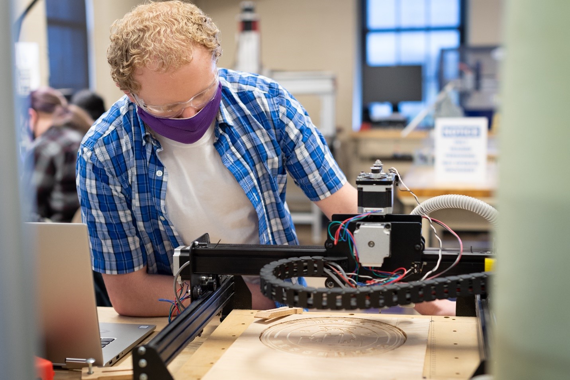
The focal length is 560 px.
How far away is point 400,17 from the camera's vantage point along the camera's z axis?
6.95 metres

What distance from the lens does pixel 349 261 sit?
918mm

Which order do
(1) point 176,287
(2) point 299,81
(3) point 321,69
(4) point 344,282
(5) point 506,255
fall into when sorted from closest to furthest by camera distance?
(5) point 506,255, (4) point 344,282, (1) point 176,287, (2) point 299,81, (3) point 321,69

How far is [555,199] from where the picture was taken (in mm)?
338

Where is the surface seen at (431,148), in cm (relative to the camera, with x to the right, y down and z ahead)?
(104, -30, 396)

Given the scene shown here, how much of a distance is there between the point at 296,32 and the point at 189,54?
6.20 metres

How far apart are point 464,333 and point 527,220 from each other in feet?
2.13

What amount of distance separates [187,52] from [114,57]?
0.50 ft

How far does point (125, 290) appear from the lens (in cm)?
123

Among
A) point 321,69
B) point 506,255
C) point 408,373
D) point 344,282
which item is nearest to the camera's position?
point 506,255

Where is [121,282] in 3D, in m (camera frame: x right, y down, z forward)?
(-0.37, 0.21, 1.25)

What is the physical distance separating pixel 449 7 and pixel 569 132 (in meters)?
7.13

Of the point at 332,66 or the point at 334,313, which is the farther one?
the point at 332,66

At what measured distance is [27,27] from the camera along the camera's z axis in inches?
171

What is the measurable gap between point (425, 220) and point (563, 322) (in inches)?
73.4

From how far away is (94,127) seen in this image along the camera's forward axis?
123cm

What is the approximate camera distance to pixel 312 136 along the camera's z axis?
1.30 meters

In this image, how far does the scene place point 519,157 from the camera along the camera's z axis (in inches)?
13.7

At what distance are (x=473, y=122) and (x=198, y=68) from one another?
6.98ft

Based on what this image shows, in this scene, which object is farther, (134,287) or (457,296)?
(134,287)

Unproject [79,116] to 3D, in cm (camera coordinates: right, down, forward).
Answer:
(-108, -39, 293)

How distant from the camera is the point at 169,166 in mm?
1269

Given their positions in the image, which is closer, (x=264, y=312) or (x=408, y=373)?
(x=408, y=373)
